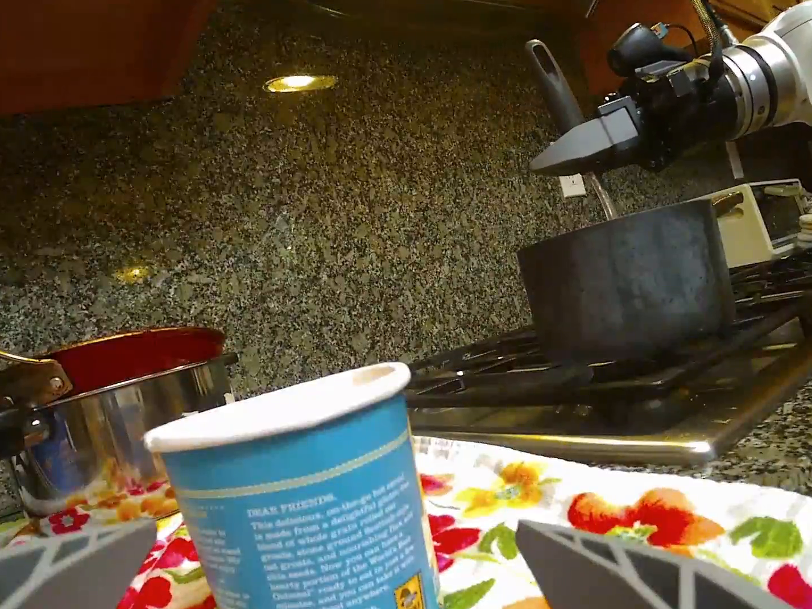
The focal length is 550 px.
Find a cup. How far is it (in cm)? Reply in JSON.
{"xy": [296, 484], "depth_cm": 14.2}
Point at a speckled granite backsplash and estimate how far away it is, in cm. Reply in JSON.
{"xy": [342, 226], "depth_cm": 81.2}
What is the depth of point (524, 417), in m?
0.377
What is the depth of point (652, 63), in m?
0.403
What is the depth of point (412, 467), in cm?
16.5
